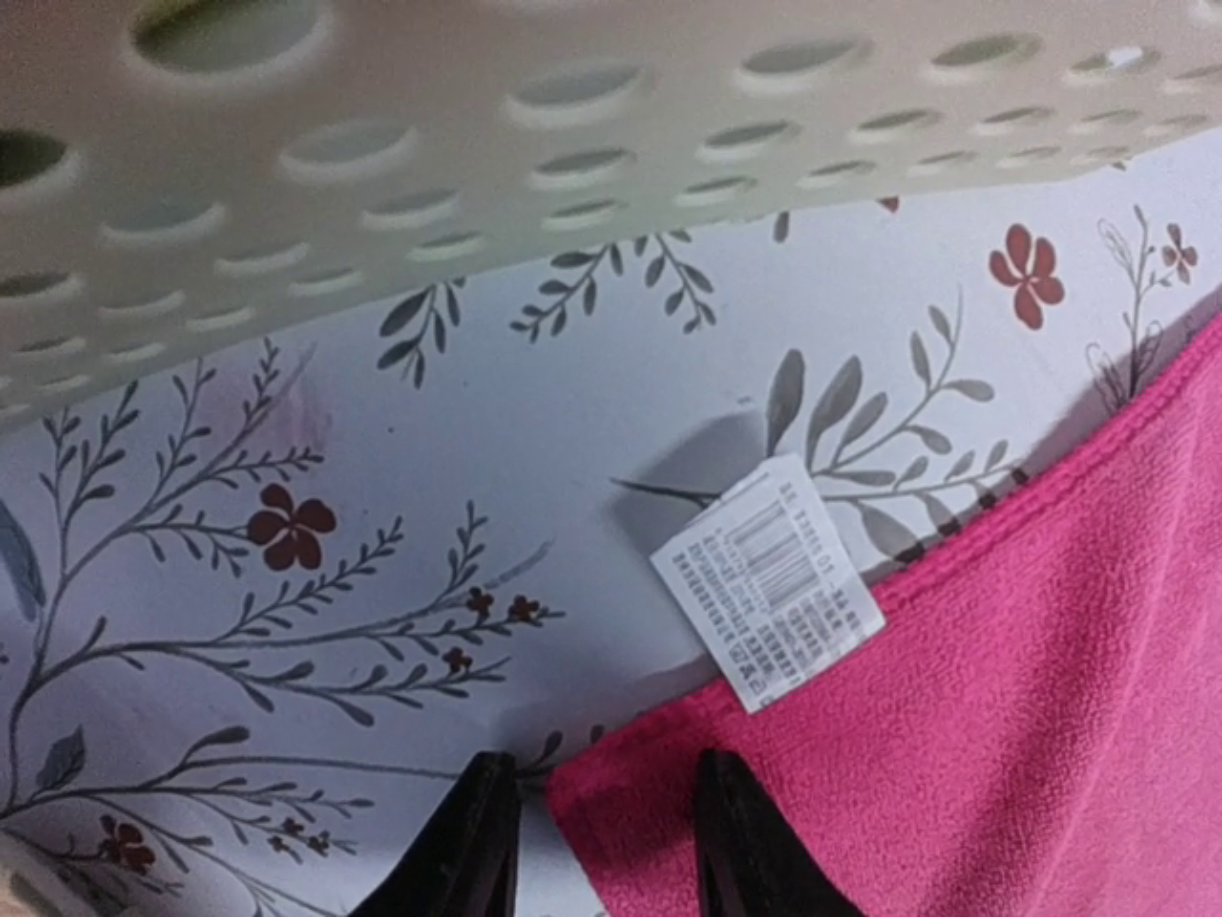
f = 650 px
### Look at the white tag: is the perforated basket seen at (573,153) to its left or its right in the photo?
left

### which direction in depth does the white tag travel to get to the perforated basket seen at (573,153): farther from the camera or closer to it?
closer

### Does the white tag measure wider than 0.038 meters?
no

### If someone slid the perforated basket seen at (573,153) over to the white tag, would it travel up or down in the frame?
down

